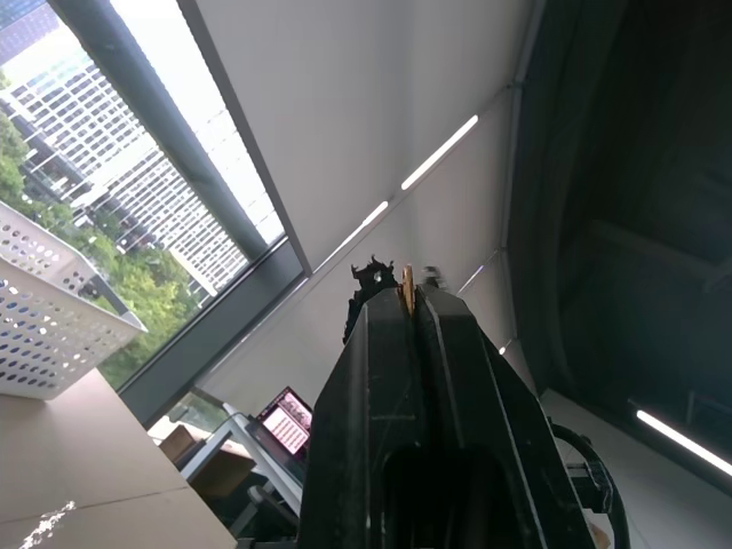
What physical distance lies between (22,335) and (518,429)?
0.48 metres

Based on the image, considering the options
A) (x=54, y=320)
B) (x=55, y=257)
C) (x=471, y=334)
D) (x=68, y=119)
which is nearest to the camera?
(x=471, y=334)

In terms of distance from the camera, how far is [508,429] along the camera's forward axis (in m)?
0.06

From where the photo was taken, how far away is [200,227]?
1.66 m

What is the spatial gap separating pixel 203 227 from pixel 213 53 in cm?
92.5

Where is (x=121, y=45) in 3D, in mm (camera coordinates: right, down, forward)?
(-600, -577, 1109)

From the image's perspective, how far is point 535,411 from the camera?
0.06 meters

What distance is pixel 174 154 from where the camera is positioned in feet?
4.49

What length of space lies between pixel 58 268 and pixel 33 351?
0.17 m

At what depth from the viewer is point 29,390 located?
1.486ft

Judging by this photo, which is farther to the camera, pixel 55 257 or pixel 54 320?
pixel 55 257

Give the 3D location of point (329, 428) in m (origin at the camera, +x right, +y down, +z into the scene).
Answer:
(-0.005, 0.022, 0.065)

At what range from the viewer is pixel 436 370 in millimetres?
68

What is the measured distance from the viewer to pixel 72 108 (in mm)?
1169

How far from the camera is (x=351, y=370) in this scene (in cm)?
7.1

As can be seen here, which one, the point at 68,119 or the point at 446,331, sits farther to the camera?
the point at 68,119

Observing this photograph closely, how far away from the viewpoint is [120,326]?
500mm

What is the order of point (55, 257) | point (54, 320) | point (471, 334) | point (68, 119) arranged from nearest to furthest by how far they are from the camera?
point (471, 334) → point (54, 320) → point (55, 257) → point (68, 119)

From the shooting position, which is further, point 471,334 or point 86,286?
point 86,286

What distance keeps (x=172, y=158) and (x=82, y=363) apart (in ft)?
3.38

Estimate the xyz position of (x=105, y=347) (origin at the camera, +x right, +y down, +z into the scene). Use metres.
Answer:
(-0.294, 0.081, 0.512)
